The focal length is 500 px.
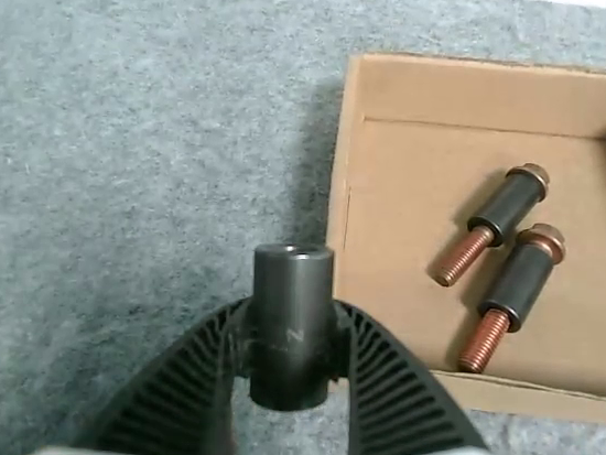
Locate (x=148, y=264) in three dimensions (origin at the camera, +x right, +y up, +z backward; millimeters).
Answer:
(-69, -17, -224)

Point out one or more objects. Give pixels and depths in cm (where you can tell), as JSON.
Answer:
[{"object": "sleeve", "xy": [291, 283], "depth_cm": 11.2}, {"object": "cardboard box", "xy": [353, 162]}]

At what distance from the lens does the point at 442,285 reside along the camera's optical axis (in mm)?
212

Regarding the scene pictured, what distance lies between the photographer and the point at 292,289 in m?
0.112

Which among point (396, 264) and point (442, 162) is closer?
point (396, 264)

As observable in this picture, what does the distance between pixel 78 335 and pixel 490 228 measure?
0.584 feet

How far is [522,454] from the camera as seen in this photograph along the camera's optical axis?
0.579 feet

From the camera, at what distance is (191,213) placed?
240 mm

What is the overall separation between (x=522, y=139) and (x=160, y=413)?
0.240 m

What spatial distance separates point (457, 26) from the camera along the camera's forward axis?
0.324 metres

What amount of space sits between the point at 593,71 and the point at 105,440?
0.839ft

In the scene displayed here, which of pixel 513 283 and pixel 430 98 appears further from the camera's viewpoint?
pixel 430 98

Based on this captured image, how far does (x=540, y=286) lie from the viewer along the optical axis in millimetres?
199

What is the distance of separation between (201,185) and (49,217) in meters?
0.071

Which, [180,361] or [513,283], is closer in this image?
[180,361]

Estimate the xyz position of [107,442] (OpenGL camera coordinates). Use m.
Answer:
(-0.030, -0.033, -0.078)

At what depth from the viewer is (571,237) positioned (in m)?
0.226

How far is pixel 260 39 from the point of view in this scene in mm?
320
